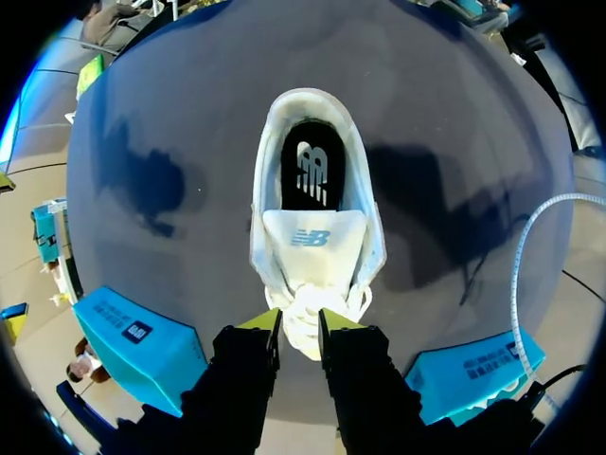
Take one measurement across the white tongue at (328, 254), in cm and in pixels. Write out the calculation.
True size ≈ 6.0 cm
Edges: (275, 254), (358, 254)
Size in pixels = 358 − 275 = 83 px
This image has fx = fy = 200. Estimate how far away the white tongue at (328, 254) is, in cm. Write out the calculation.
Depth = focal length × true size ÷ size in pixels = 200 × 6.0 ÷ 83 = 14.5 cm
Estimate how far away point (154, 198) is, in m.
0.25
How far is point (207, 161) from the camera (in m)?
0.23
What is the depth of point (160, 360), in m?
0.20
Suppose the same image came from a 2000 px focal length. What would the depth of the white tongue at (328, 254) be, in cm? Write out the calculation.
Depth = focal length × true size ÷ size in pixels = 2000 × 6.0 ÷ 83 = 144.6 cm
